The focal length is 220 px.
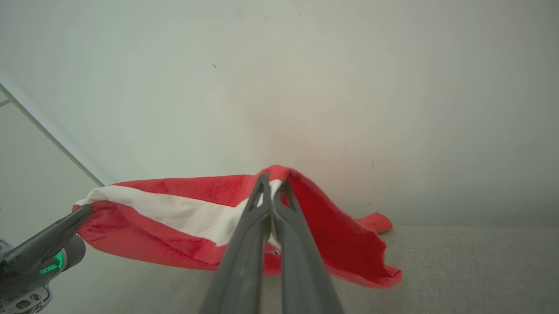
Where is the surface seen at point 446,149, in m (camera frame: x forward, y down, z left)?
(0.275, -0.033, -0.221)

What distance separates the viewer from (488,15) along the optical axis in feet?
0.604

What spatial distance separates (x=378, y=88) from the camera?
0.269 meters

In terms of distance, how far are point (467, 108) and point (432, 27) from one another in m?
0.099

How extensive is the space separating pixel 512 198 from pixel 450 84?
183mm

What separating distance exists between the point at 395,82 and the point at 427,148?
10.2cm

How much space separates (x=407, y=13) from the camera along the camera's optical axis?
0.702 ft

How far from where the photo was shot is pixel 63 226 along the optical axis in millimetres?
207

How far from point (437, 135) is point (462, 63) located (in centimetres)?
8.7

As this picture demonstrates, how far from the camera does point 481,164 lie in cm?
26.4

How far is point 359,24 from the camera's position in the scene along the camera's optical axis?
0.236 metres

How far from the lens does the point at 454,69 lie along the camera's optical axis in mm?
222

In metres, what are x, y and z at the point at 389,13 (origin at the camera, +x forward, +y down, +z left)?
(0.221, -0.172, -0.119)

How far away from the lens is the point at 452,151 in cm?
27.3

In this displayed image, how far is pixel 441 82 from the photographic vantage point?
235mm

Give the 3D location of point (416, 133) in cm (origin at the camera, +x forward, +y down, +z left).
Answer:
(28.2, -5.5, -18.5)

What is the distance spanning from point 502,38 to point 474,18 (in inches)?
1.30

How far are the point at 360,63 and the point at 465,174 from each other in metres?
0.207
